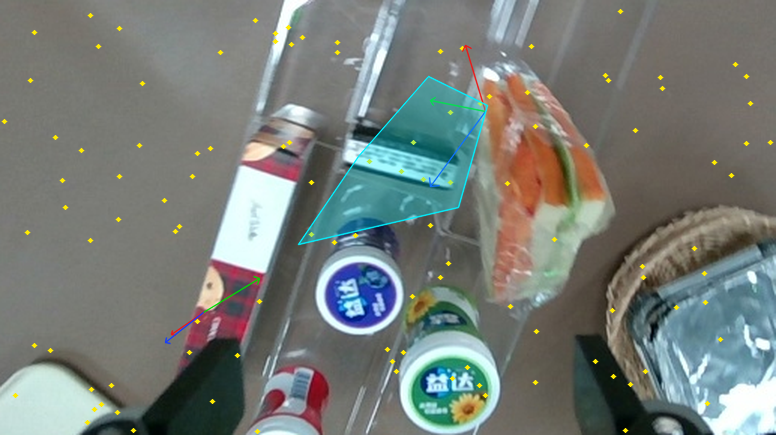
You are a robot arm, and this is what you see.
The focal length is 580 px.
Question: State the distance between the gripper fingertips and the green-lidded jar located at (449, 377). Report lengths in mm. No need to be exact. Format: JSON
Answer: {"answer_mm": 176}

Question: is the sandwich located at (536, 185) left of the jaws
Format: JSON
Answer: {"answer": false}

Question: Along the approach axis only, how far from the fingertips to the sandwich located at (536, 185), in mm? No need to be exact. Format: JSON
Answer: {"answer_mm": 132}

